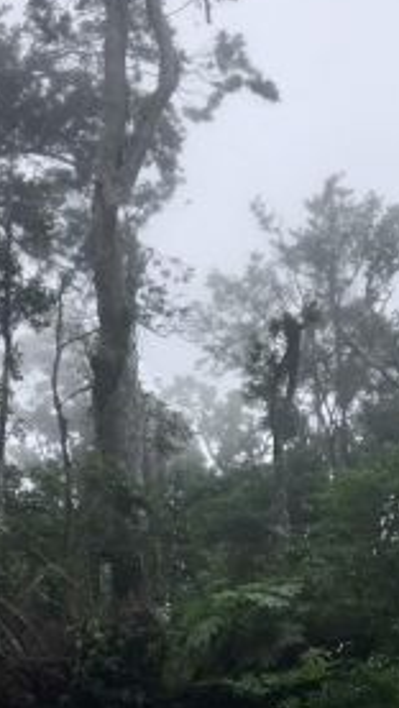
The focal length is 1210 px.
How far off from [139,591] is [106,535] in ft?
2.92

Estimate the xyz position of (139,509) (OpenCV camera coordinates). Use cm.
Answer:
(-81, 211, 1619)

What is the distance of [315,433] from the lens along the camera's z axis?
3116cm

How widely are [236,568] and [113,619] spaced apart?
3.70 m

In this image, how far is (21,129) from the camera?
25.4 meters

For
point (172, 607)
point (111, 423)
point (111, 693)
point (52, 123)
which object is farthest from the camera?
point (52, 123)

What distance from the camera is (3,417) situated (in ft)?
55.4

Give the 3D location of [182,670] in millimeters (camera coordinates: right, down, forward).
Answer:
(-147, 2809, 10577)

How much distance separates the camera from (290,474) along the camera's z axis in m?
22.7

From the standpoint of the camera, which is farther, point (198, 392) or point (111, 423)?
point (198, 392)

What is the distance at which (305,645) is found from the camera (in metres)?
10.8

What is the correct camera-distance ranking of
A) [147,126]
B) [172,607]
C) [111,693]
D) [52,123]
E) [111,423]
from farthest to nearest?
[52,123] > [147,126] > [111,423] > [172,607] > [111,693]

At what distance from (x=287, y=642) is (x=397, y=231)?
2085 centimetres

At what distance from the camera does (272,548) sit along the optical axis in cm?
1574

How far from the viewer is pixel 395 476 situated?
11.5 metres

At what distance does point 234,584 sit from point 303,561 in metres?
1.99

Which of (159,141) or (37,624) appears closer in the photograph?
(37,624)

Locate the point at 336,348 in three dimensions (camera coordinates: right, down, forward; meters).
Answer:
(3.40, -0.12, 30.13)

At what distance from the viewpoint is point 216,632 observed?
1088 centimetres

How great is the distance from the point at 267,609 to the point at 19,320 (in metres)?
8.45

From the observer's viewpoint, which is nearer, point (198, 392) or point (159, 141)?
point (159, 141)

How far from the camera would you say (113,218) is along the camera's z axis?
62.7 ft

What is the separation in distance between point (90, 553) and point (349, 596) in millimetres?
4914
